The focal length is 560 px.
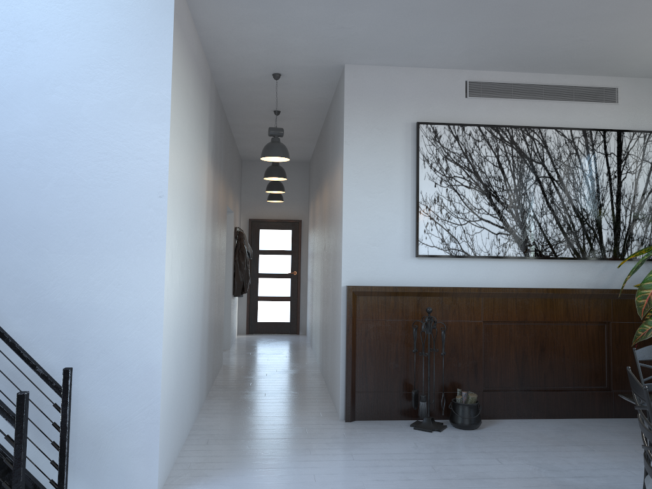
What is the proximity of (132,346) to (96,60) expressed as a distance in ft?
5.91

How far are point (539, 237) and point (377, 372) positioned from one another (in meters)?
2.00

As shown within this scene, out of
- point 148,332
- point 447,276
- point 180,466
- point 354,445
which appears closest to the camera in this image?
point 148,332

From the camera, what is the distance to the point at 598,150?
5488 mm

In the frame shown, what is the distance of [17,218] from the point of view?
3.46 metres

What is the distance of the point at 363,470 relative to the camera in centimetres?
393

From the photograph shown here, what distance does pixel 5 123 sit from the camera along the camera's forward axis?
348 centimetres

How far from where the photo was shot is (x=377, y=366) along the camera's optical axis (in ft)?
17.0

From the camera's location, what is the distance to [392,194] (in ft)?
17.4

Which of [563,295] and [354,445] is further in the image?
[563,295]

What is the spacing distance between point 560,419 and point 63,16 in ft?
17.3

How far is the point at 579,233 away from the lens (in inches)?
213

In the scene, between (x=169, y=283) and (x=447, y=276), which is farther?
(x=447, y=276)

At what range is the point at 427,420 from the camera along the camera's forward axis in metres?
4.93

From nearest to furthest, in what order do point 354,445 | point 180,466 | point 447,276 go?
point 180,466, point 354,445, point 447,276

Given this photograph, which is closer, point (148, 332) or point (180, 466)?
point (148, 332)

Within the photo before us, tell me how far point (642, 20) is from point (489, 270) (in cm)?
242

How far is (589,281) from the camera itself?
17.8 ft

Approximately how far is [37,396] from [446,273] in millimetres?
3496

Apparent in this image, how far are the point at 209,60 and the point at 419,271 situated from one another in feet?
9.21

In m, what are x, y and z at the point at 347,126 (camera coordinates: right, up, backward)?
(0.20, 0.90, -5.32)

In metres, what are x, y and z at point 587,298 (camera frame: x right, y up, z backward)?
(2.49, -0.74, -5.38)

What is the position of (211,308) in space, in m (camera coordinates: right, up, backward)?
(-1.25, -0.95, -6.16)
